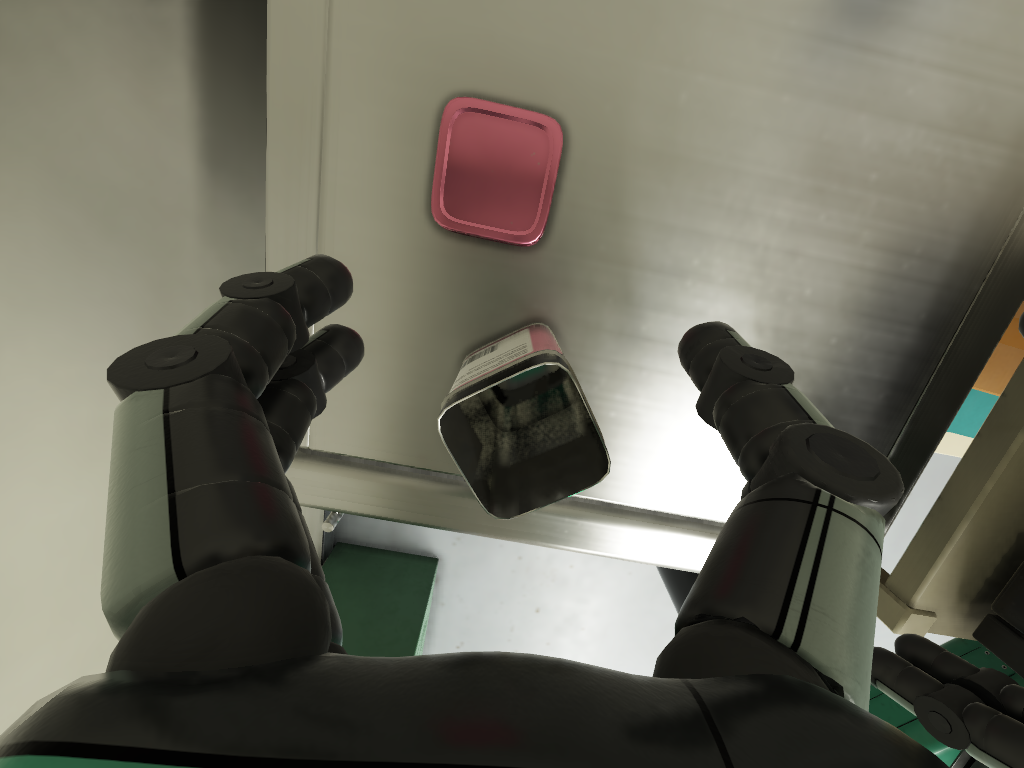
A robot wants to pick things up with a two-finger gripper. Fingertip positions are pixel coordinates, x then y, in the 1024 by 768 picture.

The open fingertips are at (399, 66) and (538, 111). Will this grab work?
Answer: No

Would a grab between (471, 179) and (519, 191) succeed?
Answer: No

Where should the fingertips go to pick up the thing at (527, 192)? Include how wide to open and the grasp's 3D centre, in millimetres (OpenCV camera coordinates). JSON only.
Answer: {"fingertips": [[428, 163], [562, 192]], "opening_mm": 90, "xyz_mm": [-10, -136, 261]}

